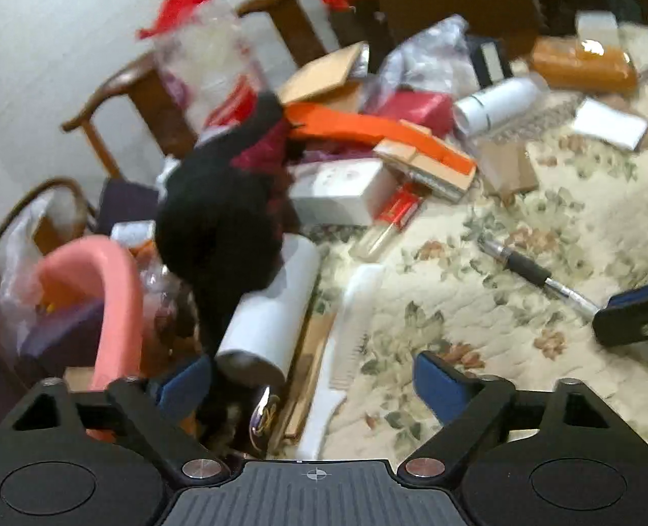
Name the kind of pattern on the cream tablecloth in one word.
Floral
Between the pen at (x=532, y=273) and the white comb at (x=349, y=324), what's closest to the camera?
the pen
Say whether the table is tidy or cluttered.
The table is cluttered with many objects.
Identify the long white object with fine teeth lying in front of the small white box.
It is a comb.
